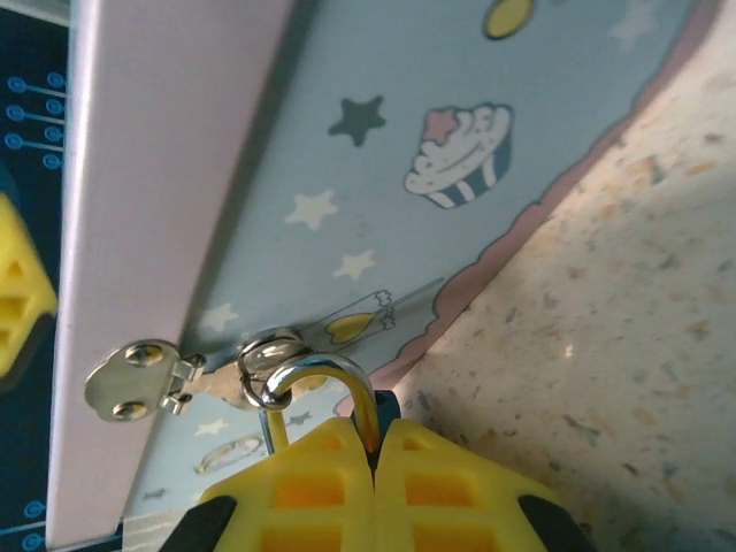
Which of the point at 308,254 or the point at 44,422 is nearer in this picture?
the point at 308,254

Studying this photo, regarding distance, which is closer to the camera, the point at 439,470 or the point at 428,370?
the point at 439,470

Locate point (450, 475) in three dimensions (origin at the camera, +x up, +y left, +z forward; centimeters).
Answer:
(-3.1, -1.3, 7.1)

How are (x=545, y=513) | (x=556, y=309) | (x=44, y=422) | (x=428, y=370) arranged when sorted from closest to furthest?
(x=545, y=513) → (x=556, y=309) → (x=428, y=370) → (x=44, y=422)

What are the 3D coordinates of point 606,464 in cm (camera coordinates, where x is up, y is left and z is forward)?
(-3.0, -3.9, 7.3)

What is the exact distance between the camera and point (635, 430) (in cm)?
6.9

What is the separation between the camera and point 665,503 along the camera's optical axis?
0.065 m

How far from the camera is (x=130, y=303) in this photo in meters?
0.070

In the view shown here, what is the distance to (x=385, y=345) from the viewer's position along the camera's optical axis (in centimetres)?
10.2

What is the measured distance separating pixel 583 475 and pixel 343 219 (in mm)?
59

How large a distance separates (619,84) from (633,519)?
0.219 ft

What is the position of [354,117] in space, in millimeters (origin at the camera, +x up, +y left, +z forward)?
(22, 2, 60)

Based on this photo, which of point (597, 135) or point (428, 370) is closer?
point (597, 135)

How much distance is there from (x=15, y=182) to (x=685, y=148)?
700 millimetres

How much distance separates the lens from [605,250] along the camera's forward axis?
0.075 meters

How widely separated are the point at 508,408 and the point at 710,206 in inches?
1.92

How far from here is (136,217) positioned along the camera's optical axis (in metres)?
0.061

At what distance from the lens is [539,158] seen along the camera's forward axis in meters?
0.074

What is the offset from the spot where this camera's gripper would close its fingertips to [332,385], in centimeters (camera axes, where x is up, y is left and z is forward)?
(1.0, 1.0, 1.4)

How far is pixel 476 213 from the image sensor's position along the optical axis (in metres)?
0.079

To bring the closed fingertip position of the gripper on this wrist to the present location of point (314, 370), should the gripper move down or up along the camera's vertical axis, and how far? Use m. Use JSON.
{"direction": "up", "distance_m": 0.017}

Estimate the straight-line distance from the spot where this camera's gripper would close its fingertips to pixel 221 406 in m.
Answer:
0.036

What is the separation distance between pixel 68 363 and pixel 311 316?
41mm

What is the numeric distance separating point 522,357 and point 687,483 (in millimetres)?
32

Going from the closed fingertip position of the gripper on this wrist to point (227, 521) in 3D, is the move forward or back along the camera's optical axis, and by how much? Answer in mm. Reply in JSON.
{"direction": "back", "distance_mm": 35}

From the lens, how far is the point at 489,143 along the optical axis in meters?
0.069

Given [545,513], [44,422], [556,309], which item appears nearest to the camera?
[545,513]
